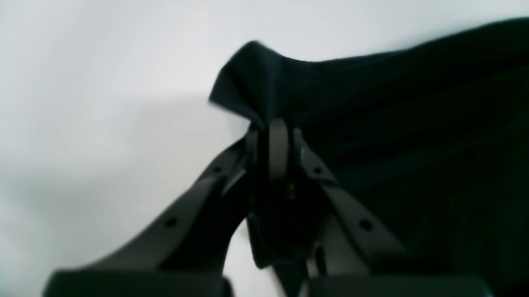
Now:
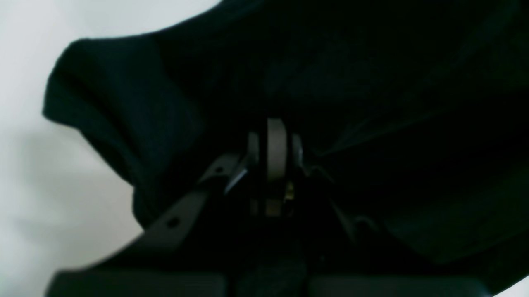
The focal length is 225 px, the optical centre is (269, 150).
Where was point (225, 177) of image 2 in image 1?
on the gripper
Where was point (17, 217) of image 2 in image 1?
[76, 239]
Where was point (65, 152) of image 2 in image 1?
[164, 190]
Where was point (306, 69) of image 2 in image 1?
[380, 172]
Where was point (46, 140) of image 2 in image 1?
[151, 177]
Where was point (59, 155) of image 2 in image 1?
[157, 191]
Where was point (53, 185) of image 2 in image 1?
[135, 216]
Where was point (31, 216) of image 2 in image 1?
[92, 240]
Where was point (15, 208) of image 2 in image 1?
[79, 229]
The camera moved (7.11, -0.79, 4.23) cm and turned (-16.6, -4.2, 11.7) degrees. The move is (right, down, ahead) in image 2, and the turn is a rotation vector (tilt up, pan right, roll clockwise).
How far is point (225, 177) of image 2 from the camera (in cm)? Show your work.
Match in image 1: it moves with the camera, so can't triangulate
Estimated depth ≈ 8.5 cm
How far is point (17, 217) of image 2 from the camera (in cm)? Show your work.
Match in image 1: (76, 239)
Lens distortion: too large to triangulate
Estimated depth ≈ 18.7 cm
